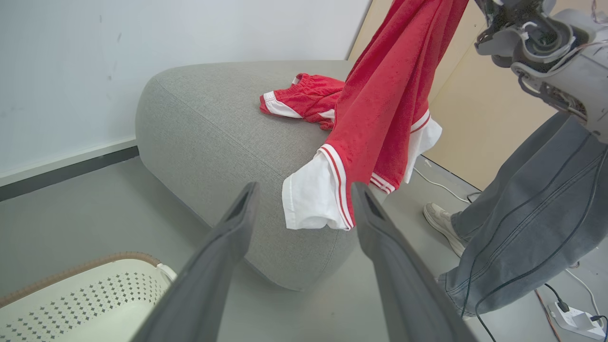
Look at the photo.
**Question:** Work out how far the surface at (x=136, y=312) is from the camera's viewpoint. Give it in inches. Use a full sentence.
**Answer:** In this image, the depth of the surface at (x=136, y=312) is roughly 17.1 in.

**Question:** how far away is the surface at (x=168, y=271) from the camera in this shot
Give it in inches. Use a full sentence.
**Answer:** The surface at (x=168, y=271) sits 14.5 in from the camera.

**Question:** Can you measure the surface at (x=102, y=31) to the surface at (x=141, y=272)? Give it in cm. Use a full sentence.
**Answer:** Measured point to point, the surface at (x=102, y=31) and the surface at (x=141, y=272) are 51.5 cm apart.

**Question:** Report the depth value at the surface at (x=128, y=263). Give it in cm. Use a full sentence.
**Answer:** The surface at (x=128, y=263) sits 38.1 cm from the camera.

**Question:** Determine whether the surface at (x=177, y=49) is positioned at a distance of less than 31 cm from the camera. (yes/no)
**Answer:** No.

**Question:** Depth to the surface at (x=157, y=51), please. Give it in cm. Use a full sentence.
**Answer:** The range from the camera to the surface at (x=157, y=51) is 58.3 cm.

